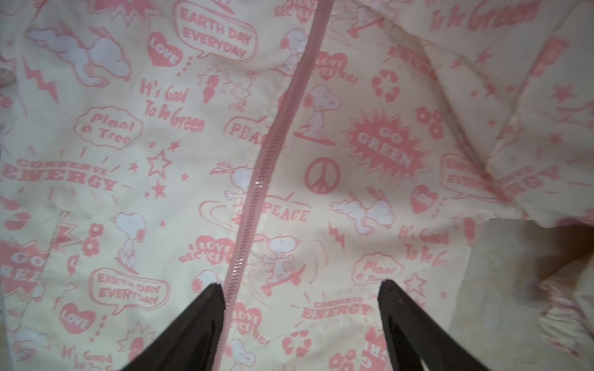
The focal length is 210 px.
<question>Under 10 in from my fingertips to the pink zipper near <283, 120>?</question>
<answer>Yep.</answer>
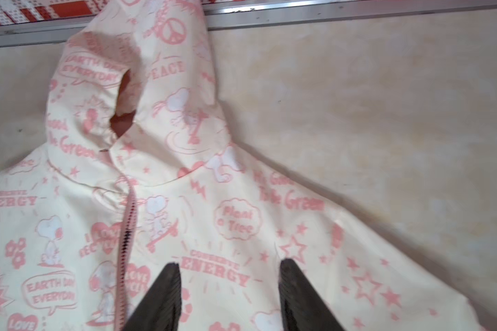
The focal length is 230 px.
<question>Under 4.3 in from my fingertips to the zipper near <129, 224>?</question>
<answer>Nope.</answer>
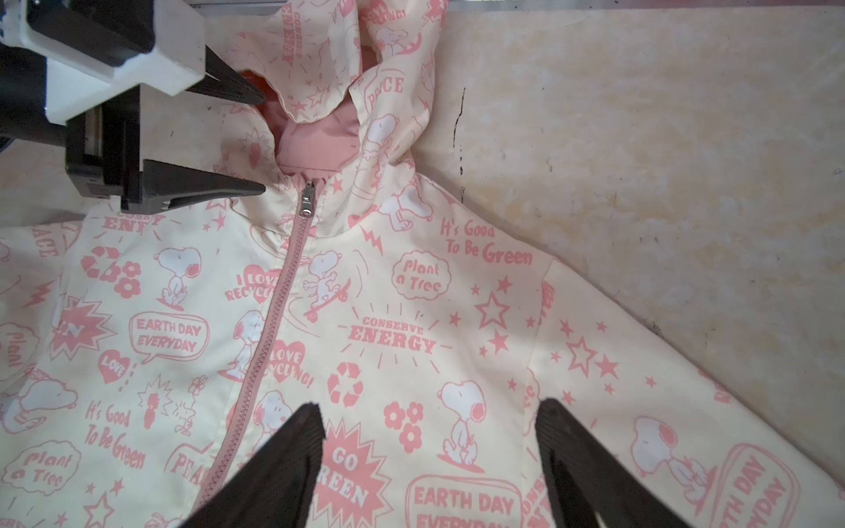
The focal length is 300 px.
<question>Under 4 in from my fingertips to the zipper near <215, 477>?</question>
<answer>Nope.</answer>
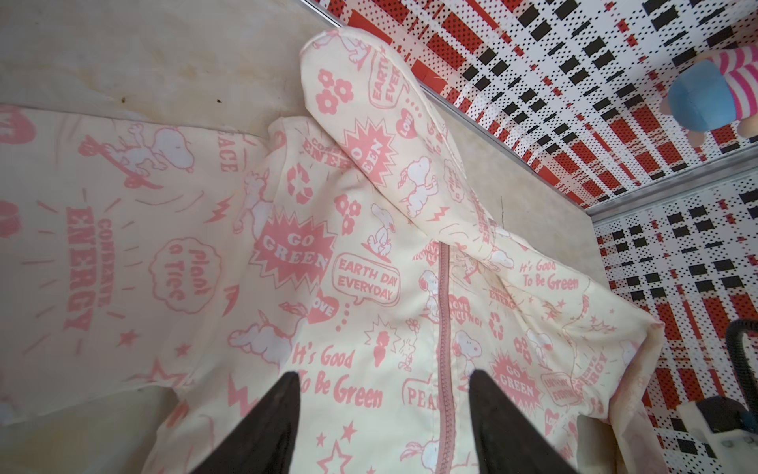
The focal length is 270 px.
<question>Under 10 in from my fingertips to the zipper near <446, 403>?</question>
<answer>Yep.</answer>
